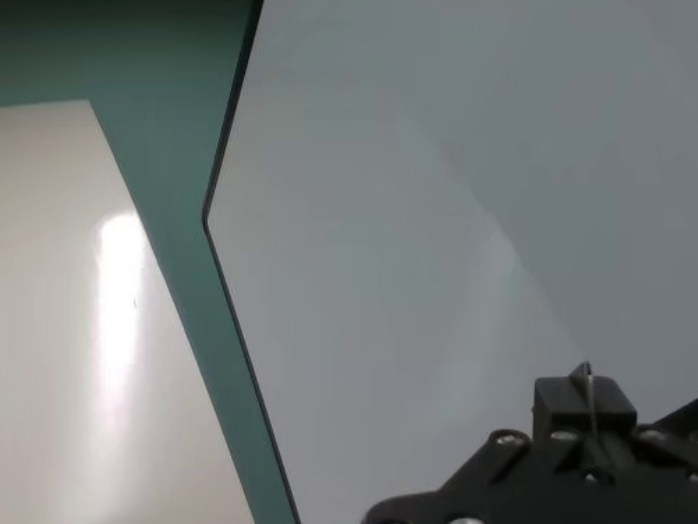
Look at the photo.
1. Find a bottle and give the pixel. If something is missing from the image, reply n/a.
n/a
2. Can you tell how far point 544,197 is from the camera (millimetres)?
396 mm or so.
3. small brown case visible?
No
